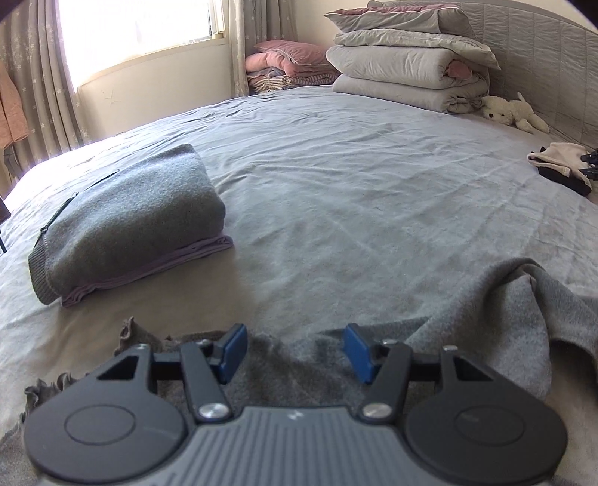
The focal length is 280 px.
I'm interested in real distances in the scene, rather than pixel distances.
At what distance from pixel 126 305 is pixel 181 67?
2.292 m

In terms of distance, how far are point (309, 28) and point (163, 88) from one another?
4.369 ft

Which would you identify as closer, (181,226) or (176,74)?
(181,226)

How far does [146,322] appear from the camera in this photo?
187 mm

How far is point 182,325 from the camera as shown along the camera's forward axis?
0.601ft

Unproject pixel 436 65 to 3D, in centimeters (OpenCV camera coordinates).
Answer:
(47.5, -66.3, 66.8)

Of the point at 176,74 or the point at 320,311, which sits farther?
the point at 176,74

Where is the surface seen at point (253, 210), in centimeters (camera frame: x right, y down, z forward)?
(-4.3, -5.7, 29.4)

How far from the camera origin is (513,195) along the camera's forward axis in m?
0.306

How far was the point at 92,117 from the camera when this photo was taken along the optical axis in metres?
1.479

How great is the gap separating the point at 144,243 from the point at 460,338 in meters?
0.235

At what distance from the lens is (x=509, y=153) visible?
0.465 meters

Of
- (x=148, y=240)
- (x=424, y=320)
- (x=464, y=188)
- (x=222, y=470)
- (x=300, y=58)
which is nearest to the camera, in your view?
(x=222, y=470)

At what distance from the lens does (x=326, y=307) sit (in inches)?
7.42

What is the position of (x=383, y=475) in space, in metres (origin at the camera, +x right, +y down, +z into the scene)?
(0.017, 0.040, 0.040)

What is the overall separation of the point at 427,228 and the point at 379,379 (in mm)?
214

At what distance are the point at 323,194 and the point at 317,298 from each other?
15.5cm

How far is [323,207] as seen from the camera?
28.8 cm

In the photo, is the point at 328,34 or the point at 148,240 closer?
the point at 148,240

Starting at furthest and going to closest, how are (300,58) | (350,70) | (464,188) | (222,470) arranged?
1. (300,58)
2. (350,70)
3. (464,188)
4. (222,470)

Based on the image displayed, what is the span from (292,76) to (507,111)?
4.513 feet

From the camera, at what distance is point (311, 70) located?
155.4cm

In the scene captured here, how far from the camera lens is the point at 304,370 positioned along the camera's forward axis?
0.471 ft
